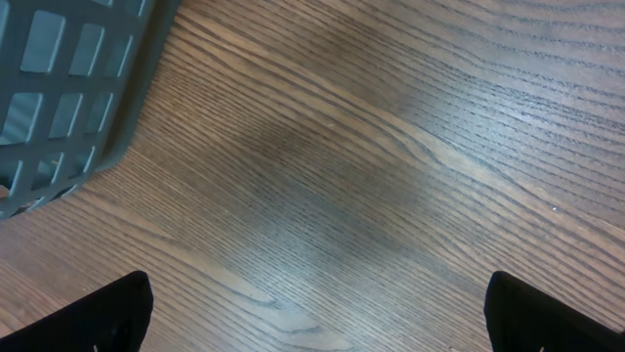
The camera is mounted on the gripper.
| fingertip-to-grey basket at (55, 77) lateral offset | 11.8 cm to the left |
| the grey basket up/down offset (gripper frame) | 5.0 cm up |
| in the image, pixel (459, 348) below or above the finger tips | below |
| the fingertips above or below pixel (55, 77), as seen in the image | below |
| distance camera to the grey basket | 14.3 cm |
